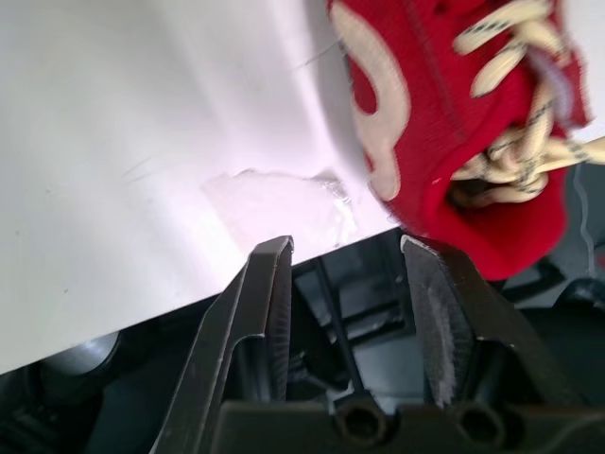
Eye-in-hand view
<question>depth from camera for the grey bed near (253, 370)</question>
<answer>can't see any grey bed</answer>
<question>How much more distant than the red shoe near (454, 122) is the spot at (171, 87)?</question>
<answer>around 1.3 inches</answer>
